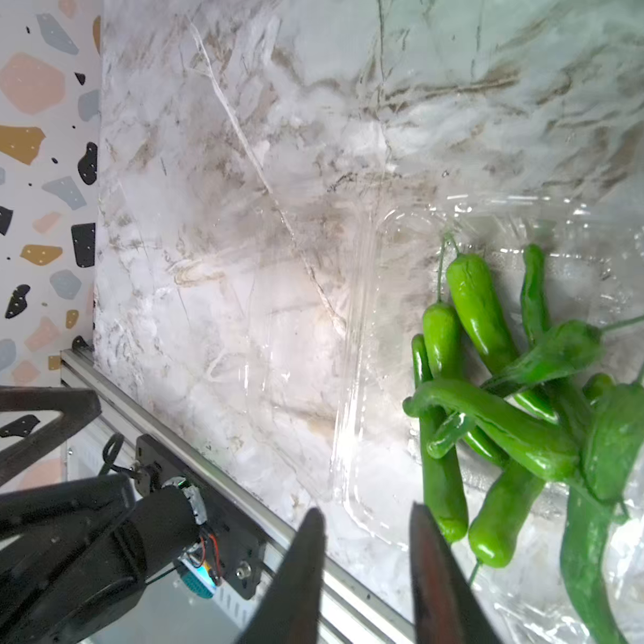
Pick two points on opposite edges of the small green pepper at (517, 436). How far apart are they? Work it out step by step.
True size: about 7.4 cm
Opposite edges: (417, 388), (576, 464)
Apparent size = sqrt((576 - 417)^2 + (464 - 388)^2) = 176 px
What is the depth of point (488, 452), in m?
0.20
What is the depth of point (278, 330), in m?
0.29
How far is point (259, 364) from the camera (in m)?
0.31
